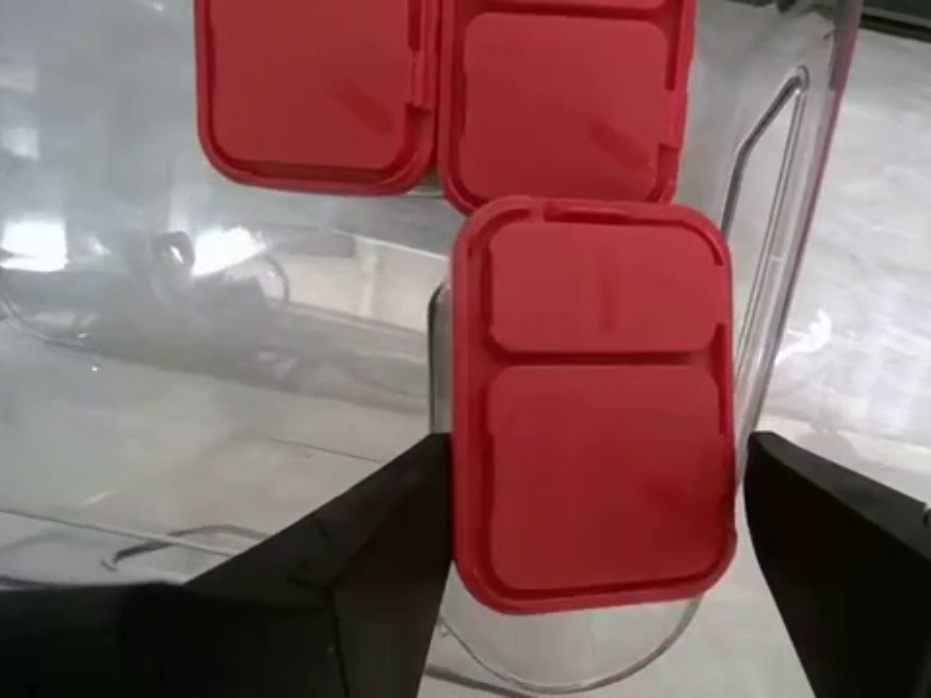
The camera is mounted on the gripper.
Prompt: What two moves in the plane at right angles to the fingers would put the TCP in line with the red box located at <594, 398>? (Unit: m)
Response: 0.002 m to the left; 0.013 m up

